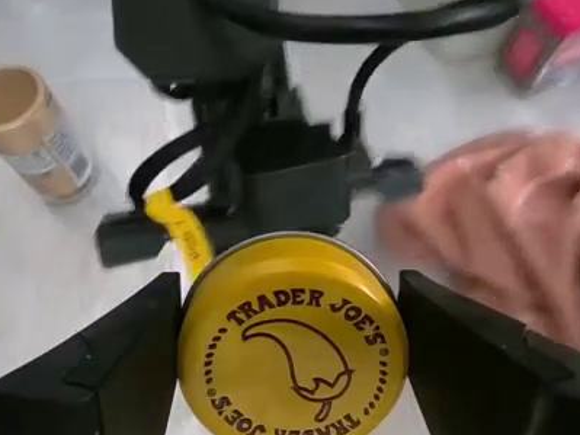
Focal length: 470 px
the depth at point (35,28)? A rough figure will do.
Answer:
Roughly 49 cm from the viewpoint.
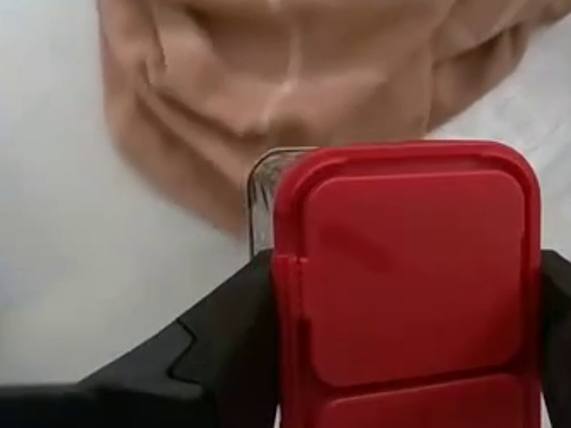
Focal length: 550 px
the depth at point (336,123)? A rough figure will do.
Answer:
Roughly 24 cm from the viewpoint.
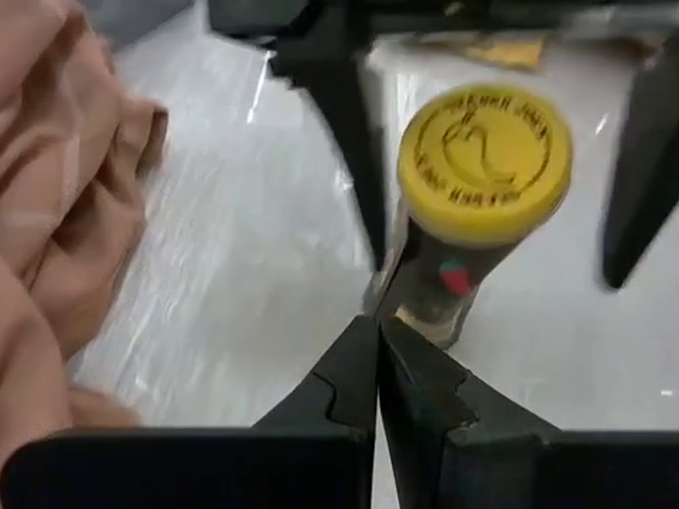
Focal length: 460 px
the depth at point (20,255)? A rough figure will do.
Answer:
Roughly 19 cm from the viewpoint.
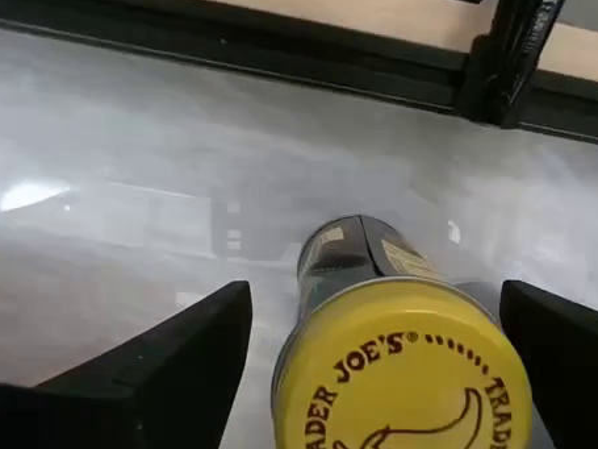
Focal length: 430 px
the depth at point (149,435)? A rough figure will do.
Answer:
Roughly 6 cm from the viewpoint.
